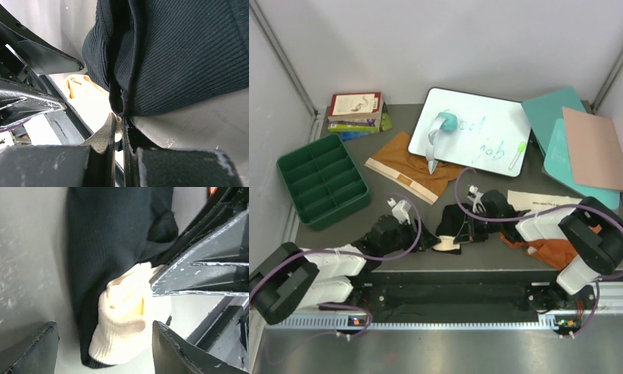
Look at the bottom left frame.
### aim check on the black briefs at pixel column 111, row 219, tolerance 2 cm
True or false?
false

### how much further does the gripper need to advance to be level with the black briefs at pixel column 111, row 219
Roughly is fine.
0.05 m

